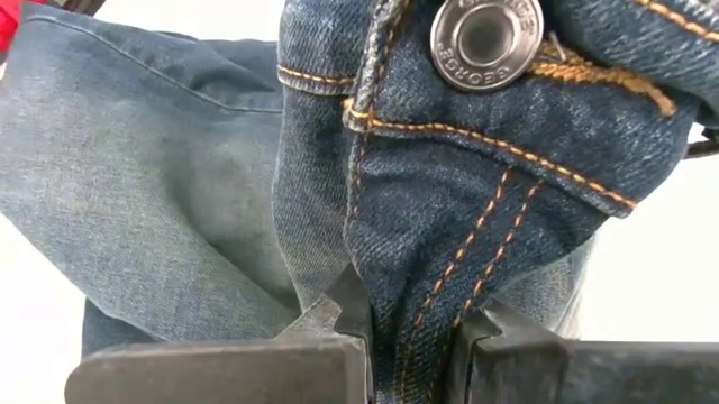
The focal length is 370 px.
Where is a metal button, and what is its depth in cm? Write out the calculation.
Pixel: (485, 39)
Edges: (430, 45), (538, 45)
Span in pixels = 538 − 430 = 108 px
True span ≈ 2.0 cm
Distance from the camera = focal length × true span / span in pixels = 370 × 2.0 / 108 = 6.9 cm
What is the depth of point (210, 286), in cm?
19.2
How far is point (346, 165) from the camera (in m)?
0.086
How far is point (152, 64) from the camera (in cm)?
24.4
